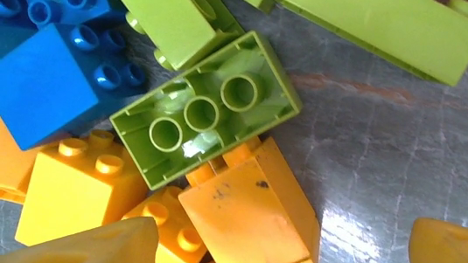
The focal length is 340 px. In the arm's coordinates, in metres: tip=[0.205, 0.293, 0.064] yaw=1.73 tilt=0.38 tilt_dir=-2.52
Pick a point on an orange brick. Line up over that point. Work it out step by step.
Orange brick: pixel (250, 217)
Spot straight below the gripper: (297, 197)
Error right in the picture ≈ -0.014 m
Error up in the picture ≈ -0.005 m
Picture right, in the arm's axes = (cos(yaw), sin(yaw)) = (cos(1.73), sin(1.73)) = (-0.159, 0.987)
Picture up, in the arm's axes = (-sin(yaw), cos(yaw)) = (-0.987, -0.159)
Move = error right × picture right + error up × picture up = -0.014 × (-0.159, 0.987) + (-0.005) × (-0.987, -0.159) = (0.007, -0.013) m
New position = tip + move = (0.205, 0.293) + (0.007, -0.013) = (0.212, 0.280) m
Distance to move = √(0.007² + (-0.013)²) = 0.015 m
Lined up already (within 0.02 m)? 0.015 < 0.02, so yes
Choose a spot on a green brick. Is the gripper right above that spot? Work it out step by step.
Green brick: pixel (209, 114)
Spot straight below the gripper: (297, 197)
Error right in the picture ≈ -0.034 m
Error up in the picture ≈ 0.028 m
Picture right, in the arm's axes = (cos(yaw), sin(yaw)) = (cos(1.73), sin(1.73)) = (-0.159, 0.987)
Picture up, in the arm's axes = (-sin(yaw), cos(yaw)) = (-0.987, -0.159)
Move = error right × picture right + error up × picture up = -0.034 × (-0.159, 0.987) + 0.028 × (-0.987, -0.159) = (-0.022, -0.038) m
New position = tip + move = (0.205, 0.293) + (-0.022, -0.038) = (0.183, 0.255) m
Distance to move = √((-0.022)² + (-0.038)²) = 0.044 m
Lined up (within 0.02 m)? 0.044 ≥ 0.02, so no
